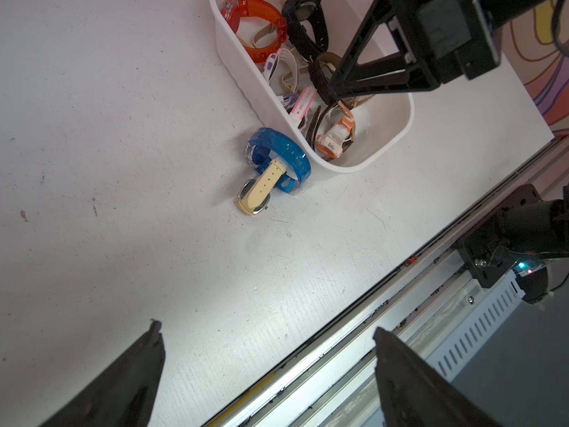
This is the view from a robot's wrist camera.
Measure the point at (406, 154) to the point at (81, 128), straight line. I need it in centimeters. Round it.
Around 41 cm
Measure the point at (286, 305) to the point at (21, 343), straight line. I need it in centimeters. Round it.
Around 24 cm
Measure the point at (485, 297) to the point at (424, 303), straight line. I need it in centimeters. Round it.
Around 10 cm
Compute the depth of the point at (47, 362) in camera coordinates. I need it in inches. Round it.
Around 7 in
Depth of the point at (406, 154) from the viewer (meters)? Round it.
Around 0.36 m
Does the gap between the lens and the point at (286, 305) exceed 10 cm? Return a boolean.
True
